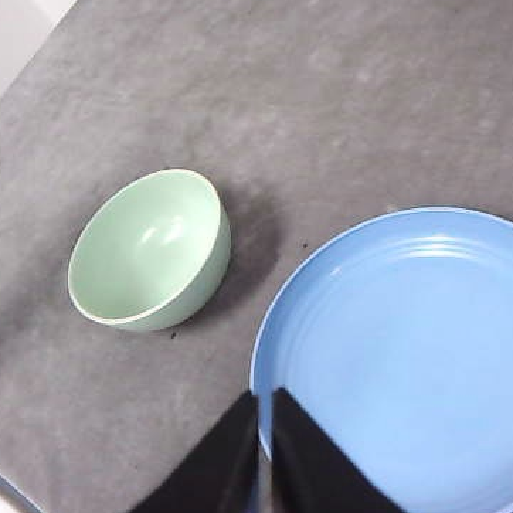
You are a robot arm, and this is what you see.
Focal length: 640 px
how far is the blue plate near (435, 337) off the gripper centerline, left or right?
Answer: 4.1 in to the right
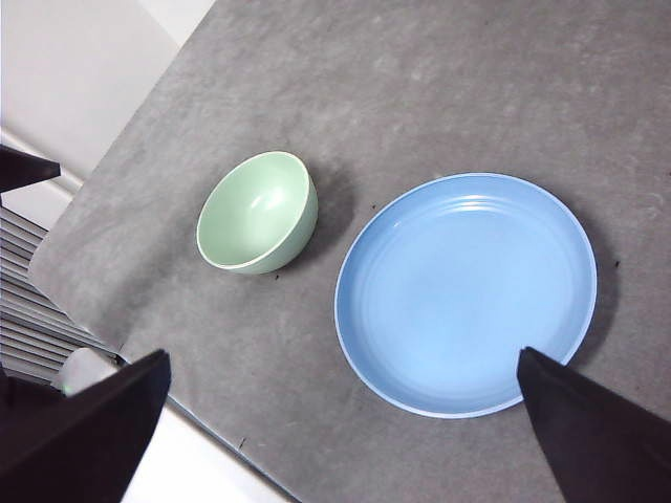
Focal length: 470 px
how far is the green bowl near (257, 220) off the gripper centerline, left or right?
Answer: 3.9 in to the left
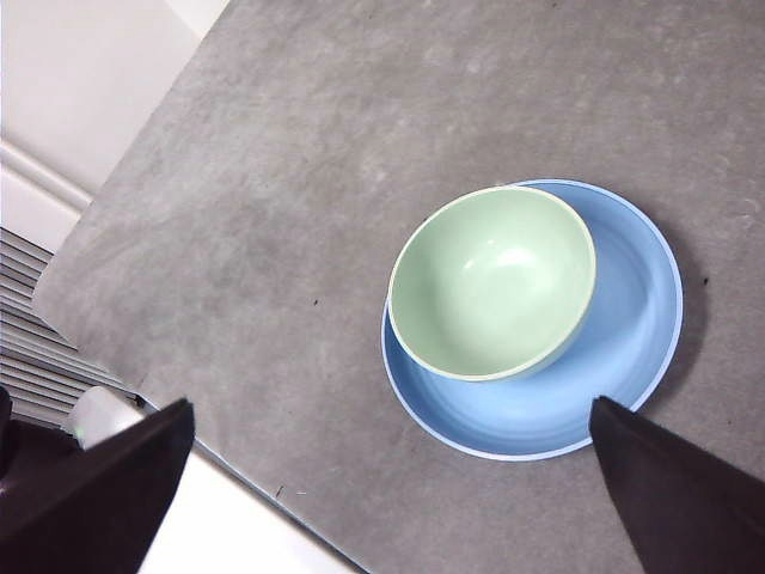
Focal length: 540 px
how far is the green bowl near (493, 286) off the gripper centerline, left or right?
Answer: 2.9 in to the right
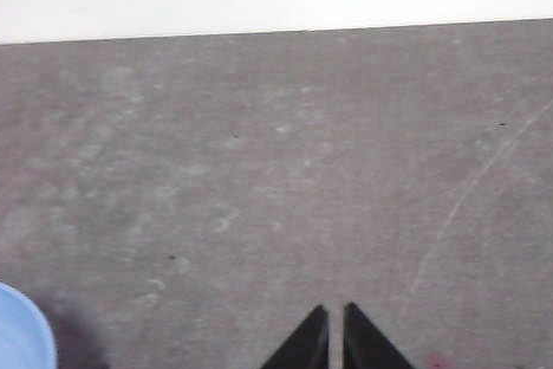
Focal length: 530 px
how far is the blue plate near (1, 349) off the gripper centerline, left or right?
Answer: 6.3 in to the left
